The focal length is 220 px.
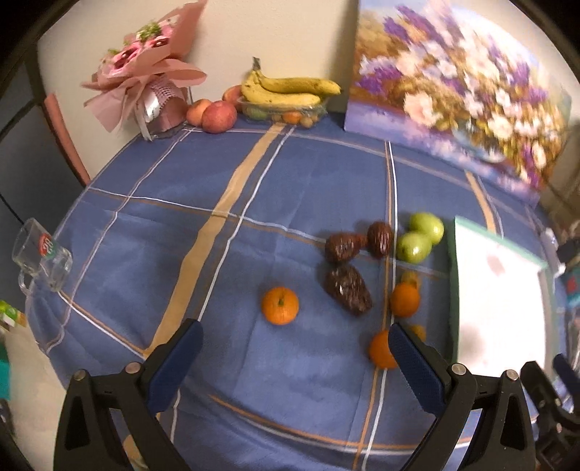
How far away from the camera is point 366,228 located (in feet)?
0.89

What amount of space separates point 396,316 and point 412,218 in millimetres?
130

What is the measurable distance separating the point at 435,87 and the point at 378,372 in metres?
0.48

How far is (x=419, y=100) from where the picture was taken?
0.30 m

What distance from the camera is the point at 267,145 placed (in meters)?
0.36

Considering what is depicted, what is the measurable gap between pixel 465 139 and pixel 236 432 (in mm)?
606

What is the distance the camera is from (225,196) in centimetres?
29.5

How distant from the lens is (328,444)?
14.7 cm

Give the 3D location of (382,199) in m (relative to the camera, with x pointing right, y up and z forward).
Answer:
(0.129, 0.080, 0.297)

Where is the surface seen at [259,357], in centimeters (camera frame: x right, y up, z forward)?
(-3.2, -9.7, 19.4)

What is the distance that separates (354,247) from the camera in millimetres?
235

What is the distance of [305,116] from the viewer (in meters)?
0.39

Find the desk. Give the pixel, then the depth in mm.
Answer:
(152, 254), 248 mm

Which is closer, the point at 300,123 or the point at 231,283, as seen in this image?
the point at 231,283

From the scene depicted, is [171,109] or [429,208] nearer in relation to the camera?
[429,208]

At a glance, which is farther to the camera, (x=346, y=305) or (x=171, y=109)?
(x=171, y=109)

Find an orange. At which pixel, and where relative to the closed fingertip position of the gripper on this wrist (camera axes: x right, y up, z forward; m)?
(280, 305), offset (-0.011, -0.011, 0.066)

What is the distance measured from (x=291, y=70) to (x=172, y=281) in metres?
0.49

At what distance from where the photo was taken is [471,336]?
0.19m
